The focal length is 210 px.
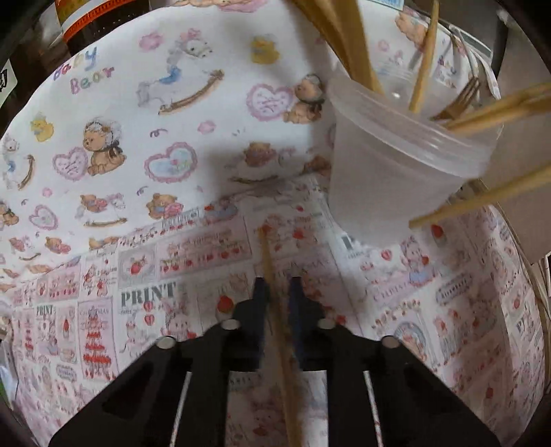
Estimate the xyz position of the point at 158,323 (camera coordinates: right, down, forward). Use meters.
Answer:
(-0.080, 0.065, 0.120)

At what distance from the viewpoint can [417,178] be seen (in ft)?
0.24

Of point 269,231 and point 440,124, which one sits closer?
point 440,124

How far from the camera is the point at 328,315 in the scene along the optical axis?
0.12m

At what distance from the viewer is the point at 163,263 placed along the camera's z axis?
5.61 inches

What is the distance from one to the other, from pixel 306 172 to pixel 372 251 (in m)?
0.09

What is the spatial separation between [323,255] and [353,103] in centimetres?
9.8

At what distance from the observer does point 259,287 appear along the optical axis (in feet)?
0.38

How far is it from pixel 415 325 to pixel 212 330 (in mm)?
127

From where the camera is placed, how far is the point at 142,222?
0.15 m

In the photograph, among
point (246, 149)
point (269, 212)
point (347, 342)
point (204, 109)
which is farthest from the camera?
point (269, 212)

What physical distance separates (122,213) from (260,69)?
0.14 meters

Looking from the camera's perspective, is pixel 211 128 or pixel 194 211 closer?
pixel 211 128

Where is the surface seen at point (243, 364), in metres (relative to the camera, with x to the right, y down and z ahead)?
(-0.011, 0.051, 0.068)

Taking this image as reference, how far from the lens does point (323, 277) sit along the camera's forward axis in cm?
13.3

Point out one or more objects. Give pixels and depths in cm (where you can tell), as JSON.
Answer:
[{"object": "bamboo chopstick", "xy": [267, 251], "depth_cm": 14.4}, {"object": "printed tablecloth", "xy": [145, 302], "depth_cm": 12.7}, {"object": "fork", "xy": [461, 99]}, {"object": "translucent plastic cup", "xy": [378, 178], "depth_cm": 8.9}]

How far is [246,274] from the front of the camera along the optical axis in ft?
0.45

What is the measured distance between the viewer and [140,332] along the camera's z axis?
0.380 ft
